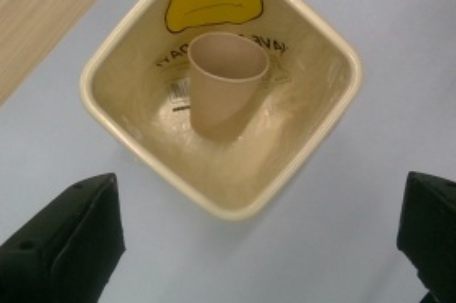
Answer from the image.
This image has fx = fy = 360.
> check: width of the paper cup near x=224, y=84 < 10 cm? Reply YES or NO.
YES
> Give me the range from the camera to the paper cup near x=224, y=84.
Depth: 29.1 cm.
